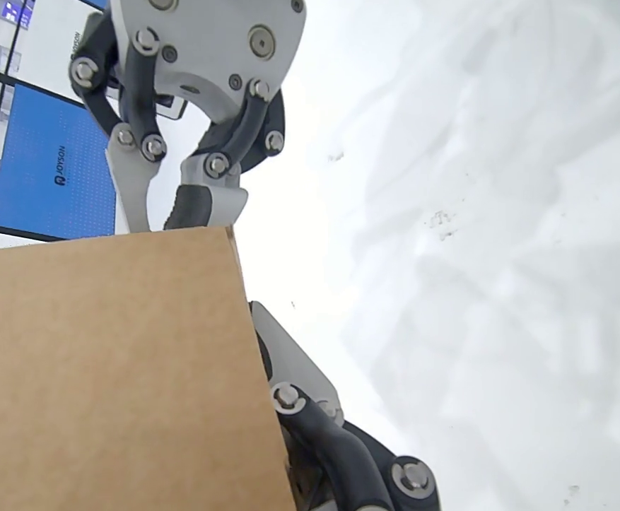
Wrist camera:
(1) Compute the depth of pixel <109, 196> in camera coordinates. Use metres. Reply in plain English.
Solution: Pixel <109, 196> sits 2.917m from the camera.
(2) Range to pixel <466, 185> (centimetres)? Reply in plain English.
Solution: The distance between the lens and pixel <466, 185> is 27.7cm.
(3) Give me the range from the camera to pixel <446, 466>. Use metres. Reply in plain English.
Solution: Pixel <446, 466> lies at roughly 0.234m from the camera.
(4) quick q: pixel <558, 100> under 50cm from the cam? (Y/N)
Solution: Y
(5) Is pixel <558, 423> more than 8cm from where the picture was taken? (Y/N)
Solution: Y
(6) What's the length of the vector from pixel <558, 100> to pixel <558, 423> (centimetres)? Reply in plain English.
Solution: The direct distance between pixel <558, 100> and pixel <558, 423> works out to 20.0cm.
